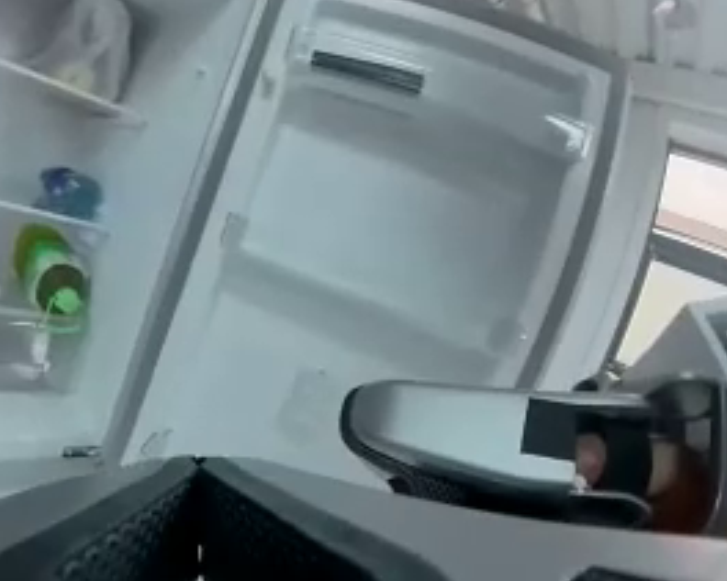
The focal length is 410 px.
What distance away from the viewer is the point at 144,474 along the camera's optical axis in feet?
0.290

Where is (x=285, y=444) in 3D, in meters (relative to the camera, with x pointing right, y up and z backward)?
(-0.094, -0.205, -0.535)

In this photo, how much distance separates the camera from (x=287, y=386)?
0.524 meters

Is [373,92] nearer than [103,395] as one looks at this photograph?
Yes

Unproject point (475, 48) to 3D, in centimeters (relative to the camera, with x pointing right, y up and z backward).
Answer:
(14.3, 27.0, -45.6)

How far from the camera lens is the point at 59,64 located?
51.5cm

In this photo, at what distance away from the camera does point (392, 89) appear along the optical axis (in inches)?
17.97

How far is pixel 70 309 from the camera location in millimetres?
536

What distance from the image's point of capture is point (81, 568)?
0.054m

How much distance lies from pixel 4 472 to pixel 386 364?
56.7 cm

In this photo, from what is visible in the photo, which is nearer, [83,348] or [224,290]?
[224,290]

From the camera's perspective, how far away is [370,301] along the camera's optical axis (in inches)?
19.75

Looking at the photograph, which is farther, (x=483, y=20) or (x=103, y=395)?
(x=103, y=395)

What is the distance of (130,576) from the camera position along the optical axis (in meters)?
0.070

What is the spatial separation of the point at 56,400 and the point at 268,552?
0.728 meters

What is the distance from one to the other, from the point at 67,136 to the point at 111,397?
575mm

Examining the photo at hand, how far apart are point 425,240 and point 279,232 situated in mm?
171

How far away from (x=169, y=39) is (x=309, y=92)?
33.4 centimetres

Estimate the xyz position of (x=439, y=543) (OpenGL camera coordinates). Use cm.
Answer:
(1.6, -4.6, -7.5)

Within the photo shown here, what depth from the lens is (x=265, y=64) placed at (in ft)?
1.560
